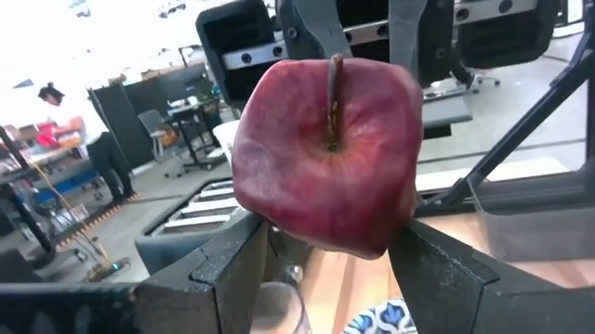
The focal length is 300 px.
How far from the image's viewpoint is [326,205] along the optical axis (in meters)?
0.08

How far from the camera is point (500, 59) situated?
0.16 m

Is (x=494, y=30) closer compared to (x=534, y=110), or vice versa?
(x=494, y=30)

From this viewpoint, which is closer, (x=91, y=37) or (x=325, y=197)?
(x=325, y=197)

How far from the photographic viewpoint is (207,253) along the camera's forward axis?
71mm

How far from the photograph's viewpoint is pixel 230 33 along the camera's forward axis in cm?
17.2

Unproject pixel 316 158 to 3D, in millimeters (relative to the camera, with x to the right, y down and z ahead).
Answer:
(5, -3, 88)

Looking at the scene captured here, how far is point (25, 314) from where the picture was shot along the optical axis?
36 millimetres

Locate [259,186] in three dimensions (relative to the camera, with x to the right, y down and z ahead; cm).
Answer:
(-1.2, 0.5, 9.0)

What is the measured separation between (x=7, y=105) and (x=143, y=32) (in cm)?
179.5

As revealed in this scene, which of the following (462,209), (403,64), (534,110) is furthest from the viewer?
(462,209)

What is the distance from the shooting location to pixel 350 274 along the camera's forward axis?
52.8 cm

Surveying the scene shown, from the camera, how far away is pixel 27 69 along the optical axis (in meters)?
3.48

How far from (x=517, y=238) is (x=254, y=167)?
52.0 cm

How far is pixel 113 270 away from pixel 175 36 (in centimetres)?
333.9

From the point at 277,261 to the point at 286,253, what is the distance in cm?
3.3

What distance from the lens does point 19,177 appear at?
104.05 inches

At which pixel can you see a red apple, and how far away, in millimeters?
(324, 152), 88 millimeters
